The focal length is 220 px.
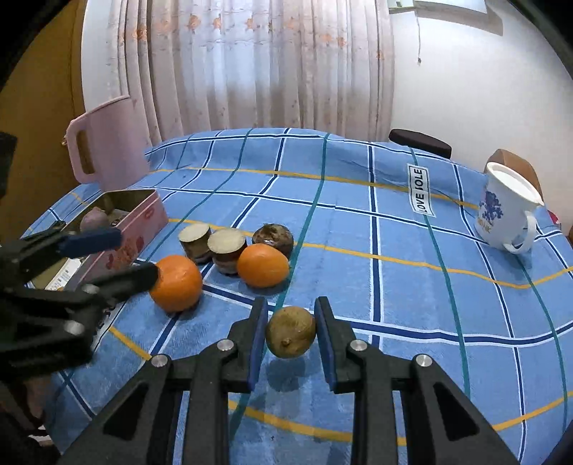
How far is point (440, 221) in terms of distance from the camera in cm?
24.8

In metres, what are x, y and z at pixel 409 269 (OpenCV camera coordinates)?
(0.113, 0.022, 0.184)

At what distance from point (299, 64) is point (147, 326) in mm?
1558

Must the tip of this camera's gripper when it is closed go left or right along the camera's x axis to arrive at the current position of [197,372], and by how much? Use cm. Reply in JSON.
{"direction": "left", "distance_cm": 3.2}

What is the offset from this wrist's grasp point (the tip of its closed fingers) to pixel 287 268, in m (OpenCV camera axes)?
(-0.003, -0.019, 0.046)

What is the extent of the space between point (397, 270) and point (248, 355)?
16.1 centimetres

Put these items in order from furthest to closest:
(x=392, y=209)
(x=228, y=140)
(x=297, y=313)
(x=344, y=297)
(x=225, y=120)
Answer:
(x=225, y=120) → (x=228, y=140) → (x=392, y=209) → (x=344, y=297) → (x=297, y=313)

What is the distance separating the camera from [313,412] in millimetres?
102

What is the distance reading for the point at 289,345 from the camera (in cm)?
9.9

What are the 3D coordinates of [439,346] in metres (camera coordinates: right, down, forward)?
(0.113, 0.075, 0.123)

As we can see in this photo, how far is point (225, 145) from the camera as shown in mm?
389

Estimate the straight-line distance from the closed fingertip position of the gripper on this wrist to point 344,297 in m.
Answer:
0.057

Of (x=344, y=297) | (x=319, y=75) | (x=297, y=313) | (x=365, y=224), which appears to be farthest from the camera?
(x=319, y=75)

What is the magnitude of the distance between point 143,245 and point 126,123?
0.338 metres

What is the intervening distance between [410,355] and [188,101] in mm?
1244

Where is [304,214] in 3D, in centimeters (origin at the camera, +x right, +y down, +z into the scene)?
(1.8, -3.8, 25.9)

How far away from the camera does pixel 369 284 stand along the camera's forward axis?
6.88 inches

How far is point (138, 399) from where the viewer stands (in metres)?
0.045

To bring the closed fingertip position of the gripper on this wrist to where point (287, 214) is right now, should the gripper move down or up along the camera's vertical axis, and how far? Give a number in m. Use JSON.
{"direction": "up", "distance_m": 0.074}

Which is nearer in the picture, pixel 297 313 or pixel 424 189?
pixel 297 313

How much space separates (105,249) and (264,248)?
0.448 feet

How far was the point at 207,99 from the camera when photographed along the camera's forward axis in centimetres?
89.7

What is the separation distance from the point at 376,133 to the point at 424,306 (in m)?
2.290

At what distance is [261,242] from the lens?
0.633 feet

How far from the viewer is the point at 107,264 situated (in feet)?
0.548

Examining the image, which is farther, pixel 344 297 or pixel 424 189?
pixel 424 189

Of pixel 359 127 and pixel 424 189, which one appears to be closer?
pixel 424 189
